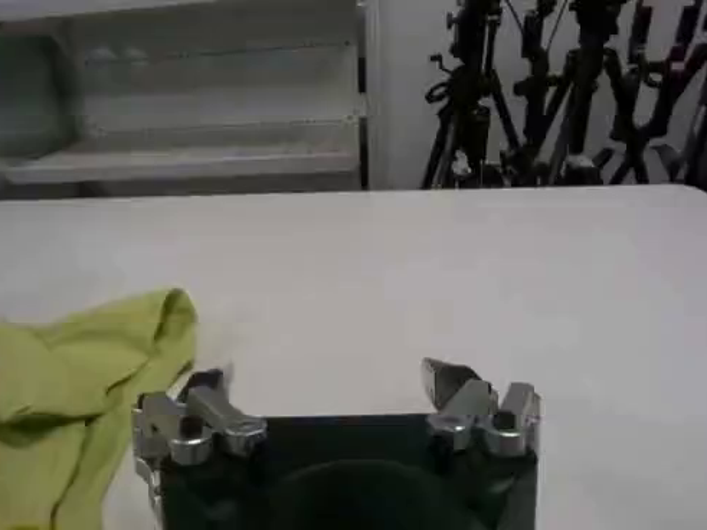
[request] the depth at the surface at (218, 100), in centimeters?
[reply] Maybe 139.0 cm.
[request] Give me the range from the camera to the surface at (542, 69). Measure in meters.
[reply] Somewhere near 1.064 m.
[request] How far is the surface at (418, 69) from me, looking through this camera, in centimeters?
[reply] Roughly 139.0 cm from the viewpoint.
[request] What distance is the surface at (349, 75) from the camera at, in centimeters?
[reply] Close to 133.8 cm.
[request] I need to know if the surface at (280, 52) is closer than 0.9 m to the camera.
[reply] No
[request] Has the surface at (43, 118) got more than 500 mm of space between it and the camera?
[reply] Yes
